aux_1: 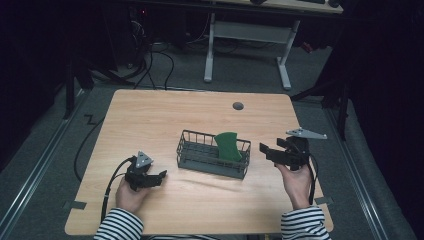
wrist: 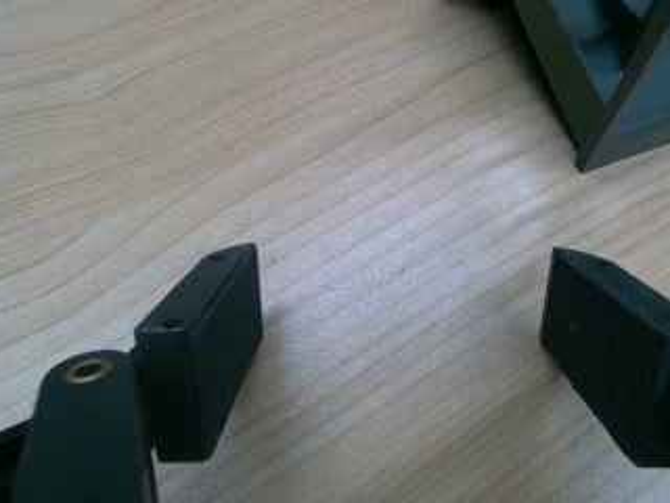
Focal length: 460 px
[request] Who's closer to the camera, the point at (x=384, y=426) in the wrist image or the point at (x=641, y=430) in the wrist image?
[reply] point at (x=641, y=430) in the wrist image
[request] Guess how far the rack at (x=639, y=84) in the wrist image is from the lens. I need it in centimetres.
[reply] 10.2
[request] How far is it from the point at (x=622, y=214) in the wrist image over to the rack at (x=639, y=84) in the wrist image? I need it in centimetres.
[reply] 3.5
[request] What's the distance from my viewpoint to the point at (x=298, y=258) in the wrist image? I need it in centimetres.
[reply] 11.8
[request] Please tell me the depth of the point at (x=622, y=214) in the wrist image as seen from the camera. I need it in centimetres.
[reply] 12.0
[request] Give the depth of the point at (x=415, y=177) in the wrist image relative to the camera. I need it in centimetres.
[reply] 12.9
